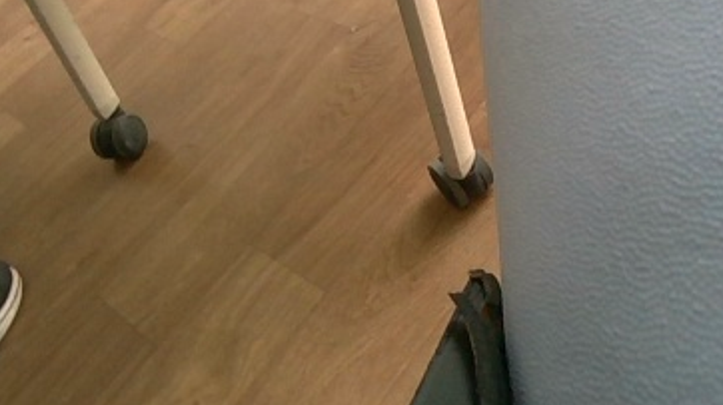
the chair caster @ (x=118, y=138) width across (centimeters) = 5.9
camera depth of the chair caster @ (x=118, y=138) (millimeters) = 889
